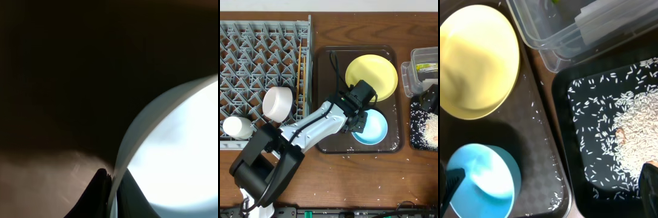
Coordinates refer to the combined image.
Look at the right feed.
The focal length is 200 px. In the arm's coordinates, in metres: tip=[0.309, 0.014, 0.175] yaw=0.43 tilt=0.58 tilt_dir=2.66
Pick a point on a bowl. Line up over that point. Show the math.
Bowl: pixel (484, 181)
Spot straight below the gripper: (591, 137)
Gap right in the image ≈ -0.169 m
Gap up in the image ≈ -0.081 m
Image right, in the arm's axes = (cos(yaw), sin(yaw)) = (cos(0.43), sin(0.43)) = (0.909, 0.417)
Image up, in the arm's axes = (-sin(yaw), cos(yaw)) = (-0.417, 0.909)
Move = gap right × image right + gap up × image up = -0.169 × (0.909, 0.417) + (-0.081) × (-0.417, 0.909) = (-0.120, -0.144) m
New position = tip + move = (0.309, 0.014) + (-0.120, -0.144) = (0.189, -0.130) m
Distance to move = √((-0.120)² + (-0.144)²) = 0.187 m
Already lined up (within 0.02 m)? 0.187 ≥ 0.02, so no
